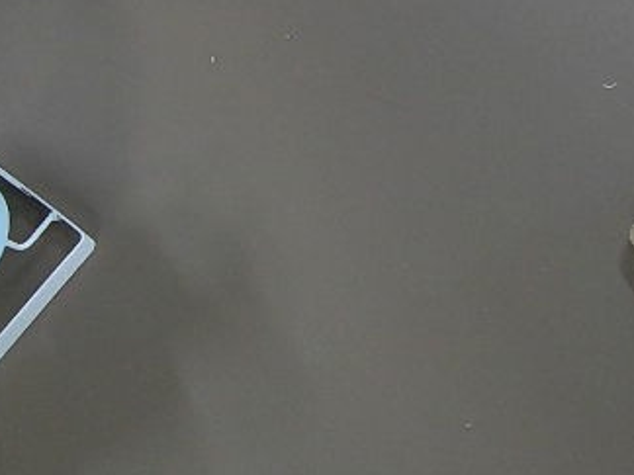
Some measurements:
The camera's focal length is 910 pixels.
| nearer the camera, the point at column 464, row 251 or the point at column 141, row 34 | The point at column 464, row 251. |
